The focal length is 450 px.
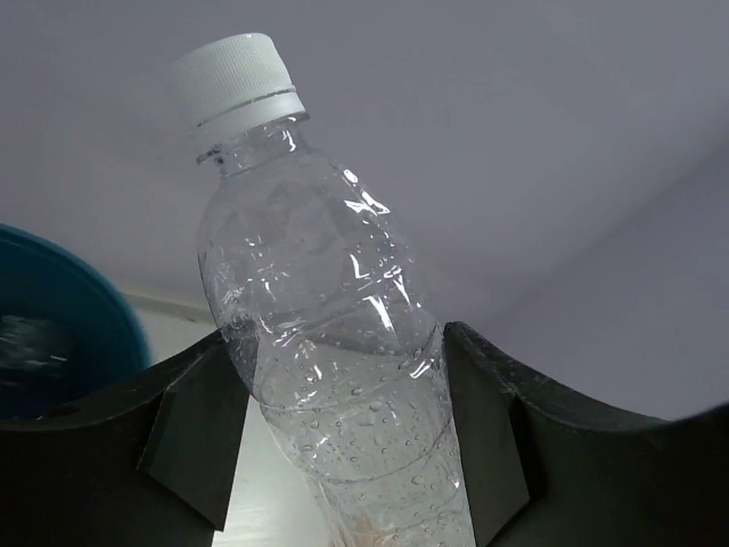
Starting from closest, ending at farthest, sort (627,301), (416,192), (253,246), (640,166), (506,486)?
1. (506,486)
2. (253,246)
3. (416,192)
4. (640,166)
5. (627,301)

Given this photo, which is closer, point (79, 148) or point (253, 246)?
point (253, 246)

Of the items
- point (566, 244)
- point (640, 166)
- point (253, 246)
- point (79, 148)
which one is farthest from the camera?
point (566, 244)

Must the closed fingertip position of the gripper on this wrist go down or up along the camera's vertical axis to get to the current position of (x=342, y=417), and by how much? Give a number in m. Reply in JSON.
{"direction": "down", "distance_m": 0.024}

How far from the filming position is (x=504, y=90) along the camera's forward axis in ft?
1.77

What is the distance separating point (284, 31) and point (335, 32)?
0.169 feet

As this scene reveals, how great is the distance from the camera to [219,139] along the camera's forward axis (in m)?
0.12

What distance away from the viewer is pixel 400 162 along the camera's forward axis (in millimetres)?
591

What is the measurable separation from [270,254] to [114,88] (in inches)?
17.30

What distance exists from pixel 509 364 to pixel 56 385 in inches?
15.21

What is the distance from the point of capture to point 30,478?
53 mm

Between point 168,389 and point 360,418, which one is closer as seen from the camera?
point 168,389

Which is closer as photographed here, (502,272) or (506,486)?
(506,486)

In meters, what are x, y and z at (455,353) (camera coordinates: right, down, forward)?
(0.026, 0.022, 0.132)

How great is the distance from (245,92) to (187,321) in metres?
0.65

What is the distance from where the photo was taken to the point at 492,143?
1.960ft

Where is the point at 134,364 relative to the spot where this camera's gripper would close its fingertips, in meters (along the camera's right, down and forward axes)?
(-0.161, 0.044, 0.168)

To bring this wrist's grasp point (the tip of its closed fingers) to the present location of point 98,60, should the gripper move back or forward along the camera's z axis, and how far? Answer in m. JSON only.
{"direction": "forward", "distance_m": 0.273}

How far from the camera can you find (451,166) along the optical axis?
0.61 metres

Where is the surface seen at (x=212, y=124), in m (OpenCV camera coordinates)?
(-0.040, -0.040, 0.114)

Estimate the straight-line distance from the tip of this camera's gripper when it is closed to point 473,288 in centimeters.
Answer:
73.5

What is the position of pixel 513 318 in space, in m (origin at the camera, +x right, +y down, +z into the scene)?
(0.300, 0.079, 0.919)

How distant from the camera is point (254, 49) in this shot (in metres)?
0.12

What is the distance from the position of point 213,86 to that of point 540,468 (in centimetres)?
11.0

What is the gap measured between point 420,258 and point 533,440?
68.8 centimetres

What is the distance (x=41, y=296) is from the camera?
13.38 inches

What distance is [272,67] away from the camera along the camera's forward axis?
0.383 feet
